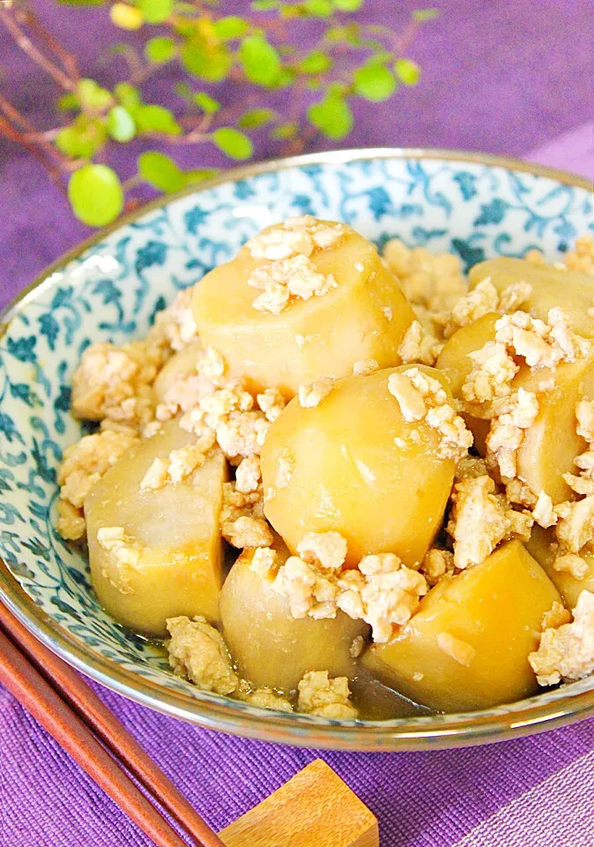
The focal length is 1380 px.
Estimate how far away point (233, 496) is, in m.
0.282
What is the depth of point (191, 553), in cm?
27.5
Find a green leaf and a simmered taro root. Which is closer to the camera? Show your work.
Green leaf: at (95, 195), depth ~ 35.0 cm
Simmered taro root: at (301, 306), depth ~ 28.2 cm
Depths: 28.2 < 35.0
Answer: simmered taro root
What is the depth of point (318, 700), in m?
0.269
